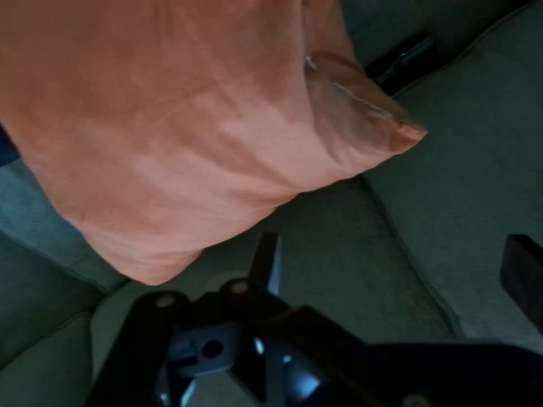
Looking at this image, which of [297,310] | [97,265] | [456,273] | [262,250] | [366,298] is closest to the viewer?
[297,310]

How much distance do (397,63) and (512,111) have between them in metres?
0.163

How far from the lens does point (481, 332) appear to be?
0.460 meters

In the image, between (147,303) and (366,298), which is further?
(366,298)

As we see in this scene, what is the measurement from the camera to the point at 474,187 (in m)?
0.482

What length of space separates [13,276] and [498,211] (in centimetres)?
82.7

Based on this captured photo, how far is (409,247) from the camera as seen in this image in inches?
20.93

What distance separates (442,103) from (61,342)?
81.4cm

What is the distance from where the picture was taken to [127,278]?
83.6 centimetres

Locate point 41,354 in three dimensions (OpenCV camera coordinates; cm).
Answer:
(-44.7, 29.7, 85.8)

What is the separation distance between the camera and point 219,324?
0.113 meters

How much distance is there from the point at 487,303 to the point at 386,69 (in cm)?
33.4

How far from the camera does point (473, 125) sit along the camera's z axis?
0.501 meters

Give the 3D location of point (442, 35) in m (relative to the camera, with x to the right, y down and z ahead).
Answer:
(0.225, -0.223, 0.531)

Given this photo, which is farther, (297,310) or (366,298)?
(366,298)

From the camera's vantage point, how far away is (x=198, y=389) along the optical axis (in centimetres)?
57.3

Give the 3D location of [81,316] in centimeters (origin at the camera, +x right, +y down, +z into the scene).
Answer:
(-37.7, 22.7, 86.9)

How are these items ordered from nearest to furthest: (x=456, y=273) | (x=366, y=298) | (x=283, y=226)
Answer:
(x=456, y=273) < (x=366, y=298) < (x=283, y=226)

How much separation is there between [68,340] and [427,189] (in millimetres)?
732

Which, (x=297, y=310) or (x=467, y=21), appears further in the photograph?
(x=467, y=21)

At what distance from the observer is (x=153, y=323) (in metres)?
0.102

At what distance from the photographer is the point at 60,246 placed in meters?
0.785

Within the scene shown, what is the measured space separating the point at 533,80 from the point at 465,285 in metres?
0.258
